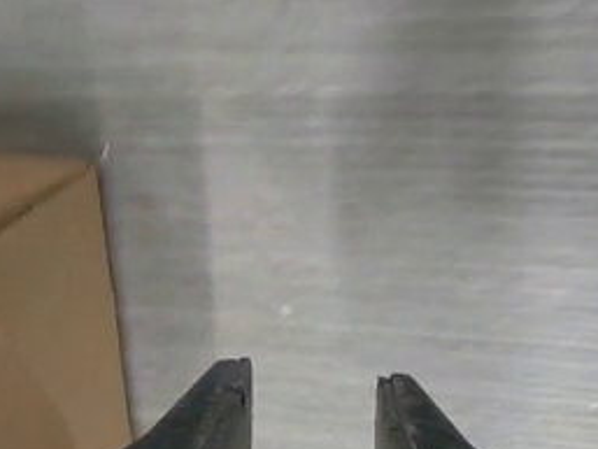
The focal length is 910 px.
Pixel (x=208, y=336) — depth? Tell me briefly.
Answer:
Pixel (x=208, y=336) sits about 215 mm away.
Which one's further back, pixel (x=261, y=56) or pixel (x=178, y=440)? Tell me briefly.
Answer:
Pixel (x=261, y=56), I'd say.
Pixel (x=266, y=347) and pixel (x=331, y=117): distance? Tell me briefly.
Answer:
Approximately 58 mm.
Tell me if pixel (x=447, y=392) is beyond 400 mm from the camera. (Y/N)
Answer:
N
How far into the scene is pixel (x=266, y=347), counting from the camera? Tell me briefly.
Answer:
Close to 211 mm.
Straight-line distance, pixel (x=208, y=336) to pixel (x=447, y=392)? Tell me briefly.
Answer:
Around 58 mm.
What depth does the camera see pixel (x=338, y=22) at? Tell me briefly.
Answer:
Looks like 176 mm.
